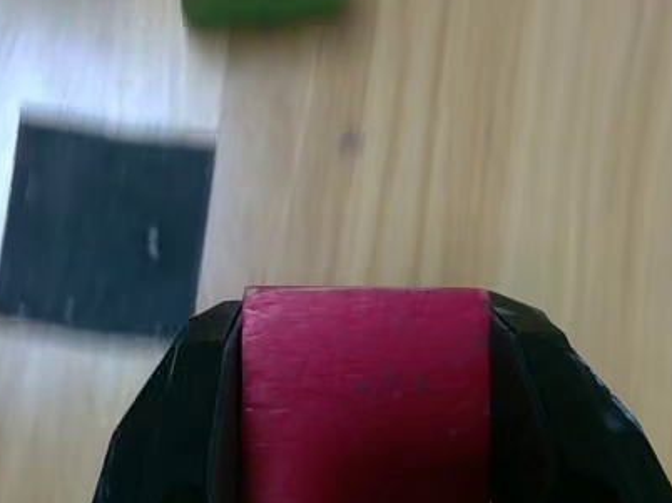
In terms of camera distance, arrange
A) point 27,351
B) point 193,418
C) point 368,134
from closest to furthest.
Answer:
point 193,418 → point 27,351 → point 368,134

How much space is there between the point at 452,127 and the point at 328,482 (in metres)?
0.111

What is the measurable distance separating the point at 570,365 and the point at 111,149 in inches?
4.72

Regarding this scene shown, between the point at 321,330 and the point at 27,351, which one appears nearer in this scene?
the point at 321,330

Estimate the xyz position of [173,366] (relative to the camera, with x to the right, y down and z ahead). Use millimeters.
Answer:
(-24, 17, 96)

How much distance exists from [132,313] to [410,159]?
0.272ft

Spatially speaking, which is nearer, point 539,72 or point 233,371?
point 233,371

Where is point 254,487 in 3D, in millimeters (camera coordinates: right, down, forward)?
(-13, 38, 103)

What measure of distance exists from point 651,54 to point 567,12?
0.028 m

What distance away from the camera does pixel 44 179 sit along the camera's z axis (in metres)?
0.159

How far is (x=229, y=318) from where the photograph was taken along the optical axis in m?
0.110

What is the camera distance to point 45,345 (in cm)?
15.5

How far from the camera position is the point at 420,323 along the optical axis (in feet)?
0.351

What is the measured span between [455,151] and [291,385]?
10.0cm

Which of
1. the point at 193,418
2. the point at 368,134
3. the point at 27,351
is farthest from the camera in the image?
the point at 368,134

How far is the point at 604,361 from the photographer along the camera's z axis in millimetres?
184

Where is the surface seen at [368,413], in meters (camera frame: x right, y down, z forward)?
(0.005, 0.026, 0.104)

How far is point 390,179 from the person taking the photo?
17.8cm

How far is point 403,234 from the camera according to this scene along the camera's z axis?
177mm

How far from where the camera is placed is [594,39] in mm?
195

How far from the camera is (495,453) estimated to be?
103 mm

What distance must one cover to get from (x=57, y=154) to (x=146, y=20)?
41 mm
